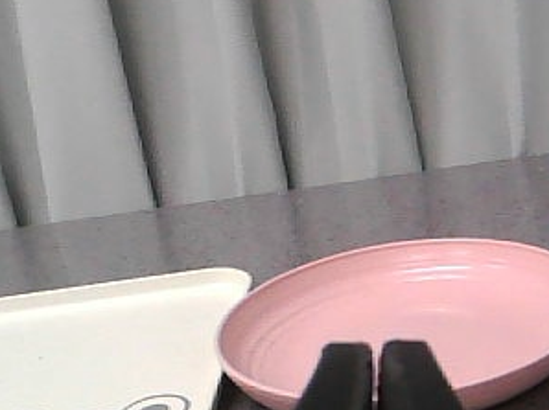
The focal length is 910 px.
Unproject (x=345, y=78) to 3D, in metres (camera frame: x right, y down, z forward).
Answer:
(0.066, -0.118, 0.844)

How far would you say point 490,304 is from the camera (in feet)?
1.638

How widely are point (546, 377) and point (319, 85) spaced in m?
0.481

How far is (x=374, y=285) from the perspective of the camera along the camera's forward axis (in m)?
0.547

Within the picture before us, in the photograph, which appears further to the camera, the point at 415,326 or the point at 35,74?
the point at 35,74

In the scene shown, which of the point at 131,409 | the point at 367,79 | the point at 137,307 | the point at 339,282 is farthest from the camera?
the point at 367,79

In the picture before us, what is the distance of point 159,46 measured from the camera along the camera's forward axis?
856 mm

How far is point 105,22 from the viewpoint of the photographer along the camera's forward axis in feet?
2.726

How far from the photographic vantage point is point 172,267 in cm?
69.6

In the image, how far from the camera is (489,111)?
0.844 m

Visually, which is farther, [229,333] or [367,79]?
[367,79]

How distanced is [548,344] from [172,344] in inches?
8.52

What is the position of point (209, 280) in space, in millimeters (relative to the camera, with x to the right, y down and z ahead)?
(-43, 50, 618)

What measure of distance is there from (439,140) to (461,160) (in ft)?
0.094

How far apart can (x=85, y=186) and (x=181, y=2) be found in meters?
0.195

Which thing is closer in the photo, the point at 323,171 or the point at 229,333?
the point at 229,333

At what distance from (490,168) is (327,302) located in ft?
1.128

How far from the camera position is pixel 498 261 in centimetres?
52.6

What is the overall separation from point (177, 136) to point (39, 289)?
0.233 m

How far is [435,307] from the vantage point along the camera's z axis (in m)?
0.511

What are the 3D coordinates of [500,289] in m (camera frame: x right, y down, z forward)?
(0.128, 0.049, 0.509)

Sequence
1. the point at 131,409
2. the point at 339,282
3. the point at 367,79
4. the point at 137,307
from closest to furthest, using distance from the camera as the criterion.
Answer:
the point at 131,409, the point at 339,282, the point at 137,307, the point at 367,79

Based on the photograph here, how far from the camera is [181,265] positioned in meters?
0.697
